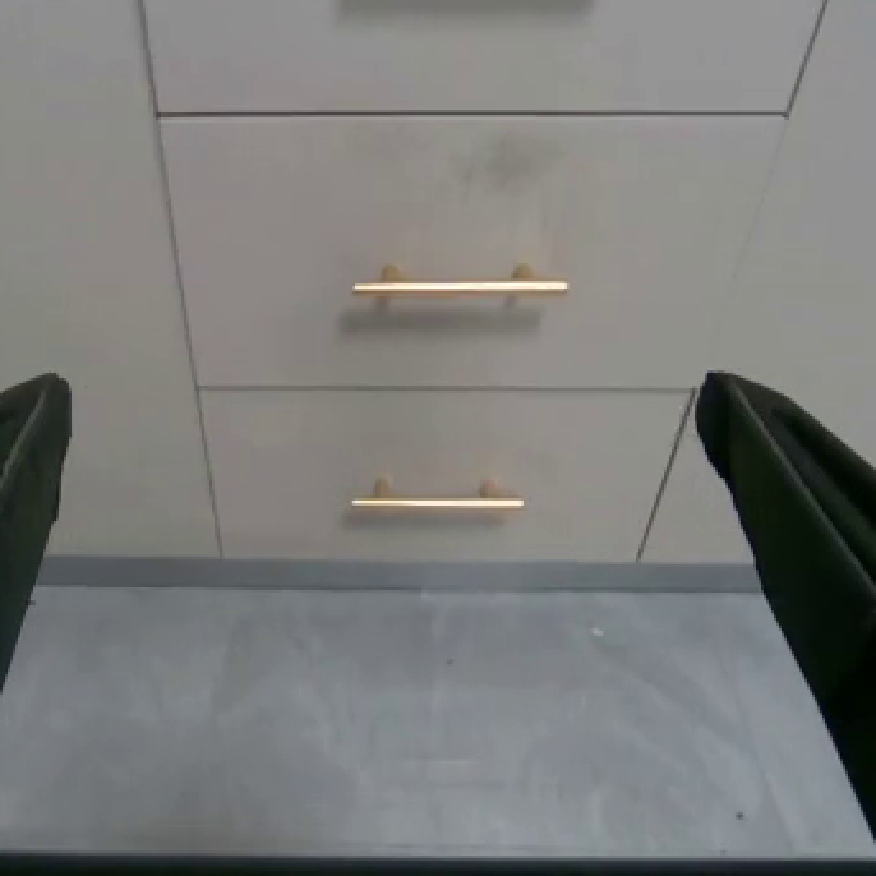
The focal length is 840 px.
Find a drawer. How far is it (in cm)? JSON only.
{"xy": [606, 200], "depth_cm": 57.8}
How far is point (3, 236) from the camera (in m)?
0.605
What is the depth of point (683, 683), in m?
0.743
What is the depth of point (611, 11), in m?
0.494
